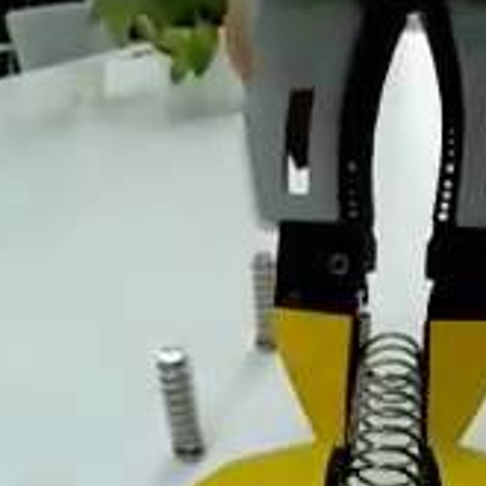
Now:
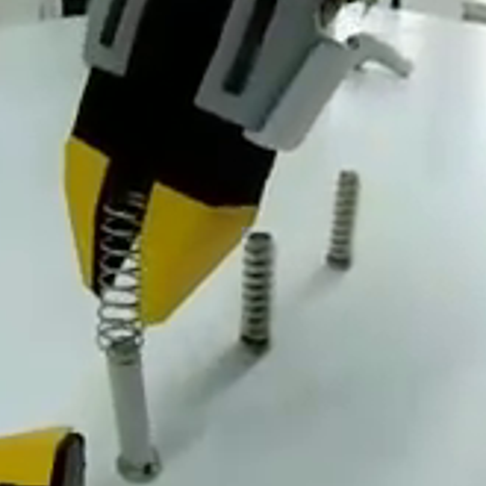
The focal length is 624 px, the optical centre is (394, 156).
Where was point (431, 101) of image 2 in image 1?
hidden
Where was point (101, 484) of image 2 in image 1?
out of view
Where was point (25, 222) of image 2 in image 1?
out of view
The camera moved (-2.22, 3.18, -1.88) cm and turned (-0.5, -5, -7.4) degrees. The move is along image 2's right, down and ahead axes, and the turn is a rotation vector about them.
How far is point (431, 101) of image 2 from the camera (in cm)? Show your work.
Match in image 1: hidden, so can't triangulate
Depth by eye ≈ 81.7 cm
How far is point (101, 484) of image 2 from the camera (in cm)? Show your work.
Match in image 1: out of view, so can't triangulate
Depth by eye ≈ 18.3 cm
